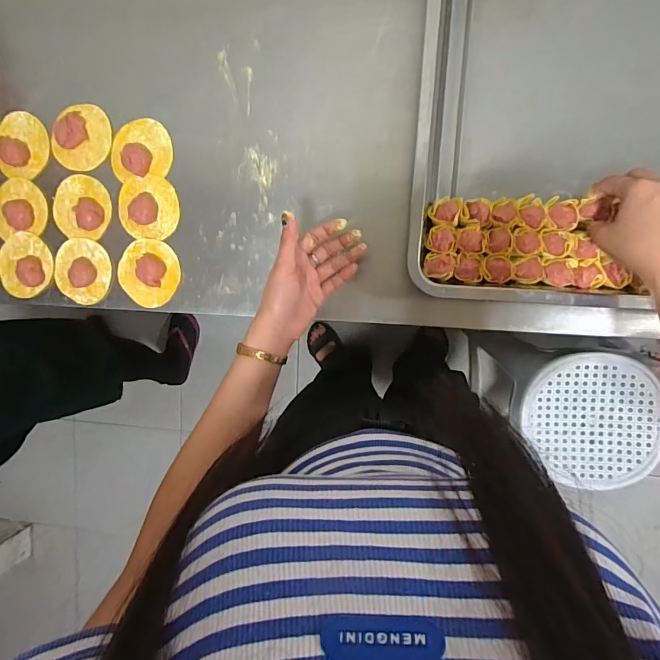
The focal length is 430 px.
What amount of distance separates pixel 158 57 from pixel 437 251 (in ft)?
1.391

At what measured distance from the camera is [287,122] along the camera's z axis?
0.512 m

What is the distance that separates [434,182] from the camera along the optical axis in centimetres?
48.9

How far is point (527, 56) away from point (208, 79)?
1.212ft

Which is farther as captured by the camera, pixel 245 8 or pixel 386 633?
pixel 245 8

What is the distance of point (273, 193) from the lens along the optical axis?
52.1 cm

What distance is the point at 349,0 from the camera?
1.605ft

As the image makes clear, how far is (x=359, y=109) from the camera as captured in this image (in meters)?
0.496

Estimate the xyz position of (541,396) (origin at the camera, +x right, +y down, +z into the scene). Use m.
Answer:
(0.408, 0.128, 0.820)

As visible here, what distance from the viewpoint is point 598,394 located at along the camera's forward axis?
79.6 centimetres

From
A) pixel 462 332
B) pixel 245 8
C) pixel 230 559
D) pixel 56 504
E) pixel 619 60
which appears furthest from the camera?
pixel 56 504

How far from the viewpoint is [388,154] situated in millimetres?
492

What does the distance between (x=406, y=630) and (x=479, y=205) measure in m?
0.402

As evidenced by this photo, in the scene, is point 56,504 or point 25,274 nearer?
point 25,274

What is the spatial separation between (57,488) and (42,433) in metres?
0.276

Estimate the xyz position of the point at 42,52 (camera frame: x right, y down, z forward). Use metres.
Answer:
(-0.373, -0.360, 0.551)

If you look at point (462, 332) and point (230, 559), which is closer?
point (230, 559)

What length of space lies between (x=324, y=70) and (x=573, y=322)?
1.353 ft

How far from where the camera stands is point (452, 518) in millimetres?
206

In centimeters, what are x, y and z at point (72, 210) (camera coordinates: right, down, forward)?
(-33.4, -15.6, 55.3)

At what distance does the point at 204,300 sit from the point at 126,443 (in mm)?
1418

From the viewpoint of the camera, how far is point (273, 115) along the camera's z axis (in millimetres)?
513

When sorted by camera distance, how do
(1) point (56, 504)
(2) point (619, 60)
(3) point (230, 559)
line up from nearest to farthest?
(3) point (230, 559) < (2) point (619, 60) < (1) point (56, 504)
